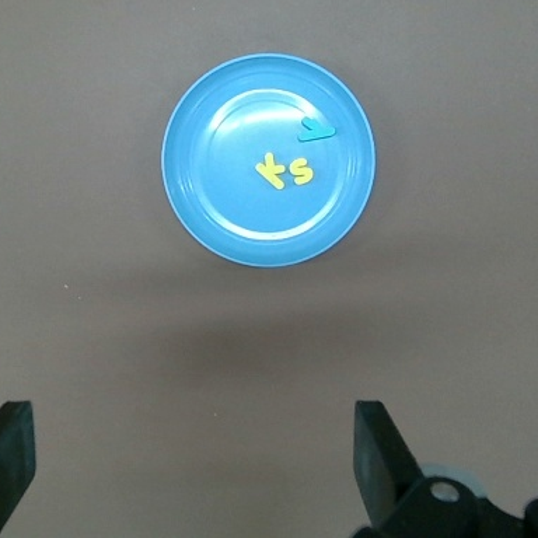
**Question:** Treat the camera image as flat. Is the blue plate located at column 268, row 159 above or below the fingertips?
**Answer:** Above.

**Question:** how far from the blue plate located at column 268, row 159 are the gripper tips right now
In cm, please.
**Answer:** 37.6cm.

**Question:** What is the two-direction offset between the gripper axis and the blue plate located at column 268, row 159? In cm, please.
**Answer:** Right: 4.6cm and up: 7.7cm.

